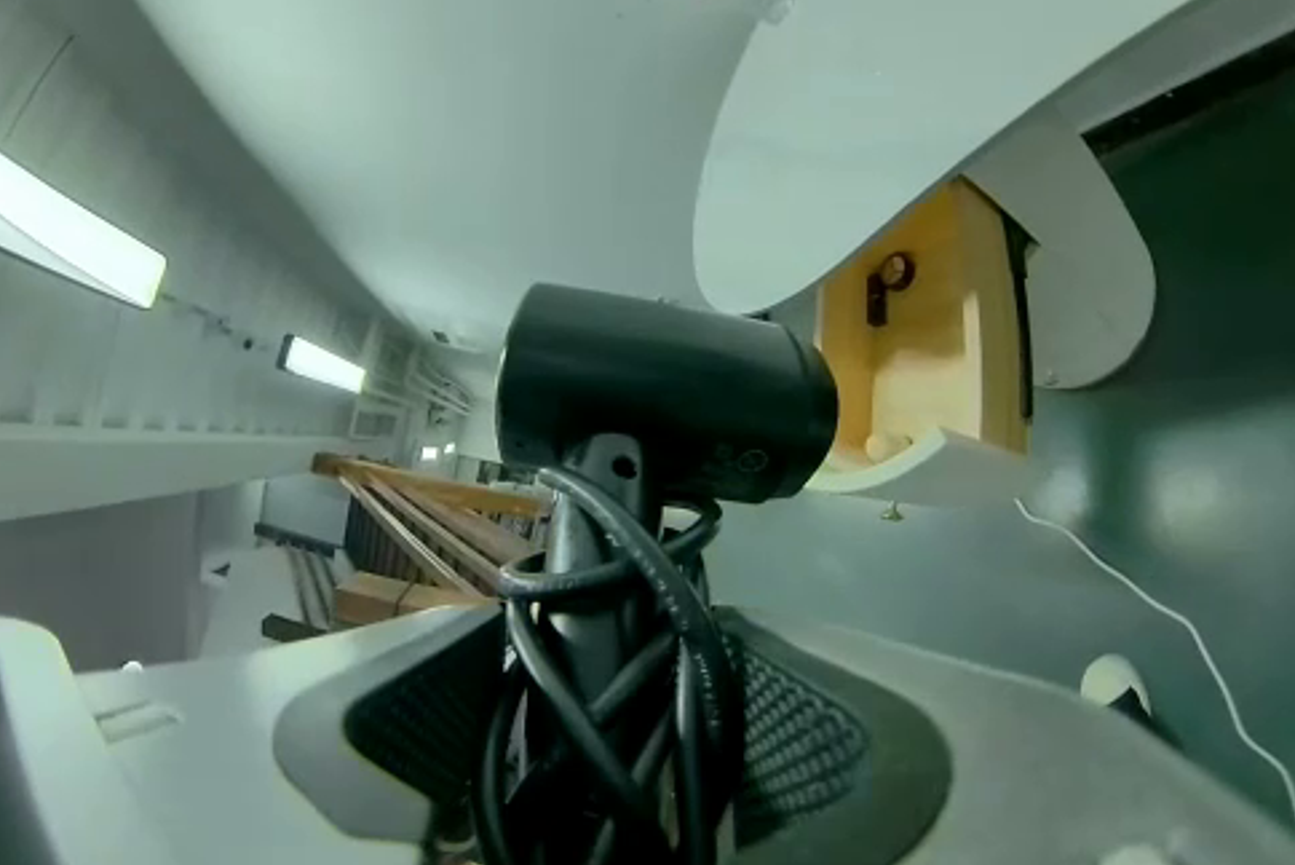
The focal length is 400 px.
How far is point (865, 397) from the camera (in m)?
0.49
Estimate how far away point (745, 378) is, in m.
0.13
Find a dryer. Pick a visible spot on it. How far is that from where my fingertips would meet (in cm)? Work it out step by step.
Where the fingertips would meet: pixel (589, 603), depth ~ 10.7 cm
Dryer: pixel (659, 392), depth ~ 12.5 cm
Ahead = object depth - fingertip depth = 12.5 - 10.7 = 1.8 cm
Right of the fingertips ~ 2.1 cm
Down from the fingertips ~ -5.9 cm
Total distance = sqrt(ahead**2 + right**2 + down**2) = sqrt(1.8**2 + 2.1**2 + (-5.9)**2) = 6.5 cm
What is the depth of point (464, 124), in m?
0.91
